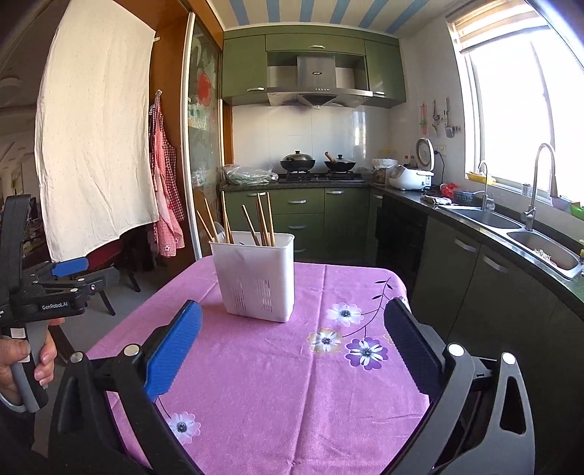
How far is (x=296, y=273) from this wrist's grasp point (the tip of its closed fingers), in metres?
0.458

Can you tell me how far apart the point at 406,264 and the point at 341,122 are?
166.9 cm

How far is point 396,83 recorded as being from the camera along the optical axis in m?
1.597

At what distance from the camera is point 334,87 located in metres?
1.707

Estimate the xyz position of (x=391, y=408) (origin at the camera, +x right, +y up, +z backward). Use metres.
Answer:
(0.135, -0.224, -0.216)

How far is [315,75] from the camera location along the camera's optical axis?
5.482ft

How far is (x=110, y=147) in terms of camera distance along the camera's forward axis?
32.82 inches

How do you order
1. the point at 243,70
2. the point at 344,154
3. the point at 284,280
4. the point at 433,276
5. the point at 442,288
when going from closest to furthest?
the point at 284,280
the point at 442,288
the point at 433,276
the point at 243,70
the point at 344,154

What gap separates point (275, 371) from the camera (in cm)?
30.0

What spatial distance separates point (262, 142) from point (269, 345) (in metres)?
2.204

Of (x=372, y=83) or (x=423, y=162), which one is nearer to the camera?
(x=423, y=162)

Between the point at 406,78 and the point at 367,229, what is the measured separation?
63.41 inches

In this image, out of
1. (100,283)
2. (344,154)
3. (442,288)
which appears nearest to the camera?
(100,283)

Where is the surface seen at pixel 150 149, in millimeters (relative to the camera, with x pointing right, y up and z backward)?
(-870, 570, -1117)

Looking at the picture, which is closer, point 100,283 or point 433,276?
point 100,283

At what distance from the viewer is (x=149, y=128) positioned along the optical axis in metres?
1.085

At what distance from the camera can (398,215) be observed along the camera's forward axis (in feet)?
4.290

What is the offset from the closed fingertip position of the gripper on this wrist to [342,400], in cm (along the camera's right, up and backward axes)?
(6.9, -17.9, -11.4)

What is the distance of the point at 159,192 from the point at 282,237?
111.5 cm

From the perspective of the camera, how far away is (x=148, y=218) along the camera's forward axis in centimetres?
119.2

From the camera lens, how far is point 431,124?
4.791ft

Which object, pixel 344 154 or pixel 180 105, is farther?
pixel 344 154

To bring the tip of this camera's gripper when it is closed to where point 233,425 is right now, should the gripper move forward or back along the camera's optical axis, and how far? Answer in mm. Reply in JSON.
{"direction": "forward", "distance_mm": 80}

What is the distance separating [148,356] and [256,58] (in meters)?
2.271

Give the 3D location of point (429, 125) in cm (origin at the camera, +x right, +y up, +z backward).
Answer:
(121.4, 100.6, -149.5)

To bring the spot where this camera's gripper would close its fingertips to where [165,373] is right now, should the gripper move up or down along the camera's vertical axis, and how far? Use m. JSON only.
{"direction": "down", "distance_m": 0.017}

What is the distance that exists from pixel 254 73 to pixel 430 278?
2.082 m
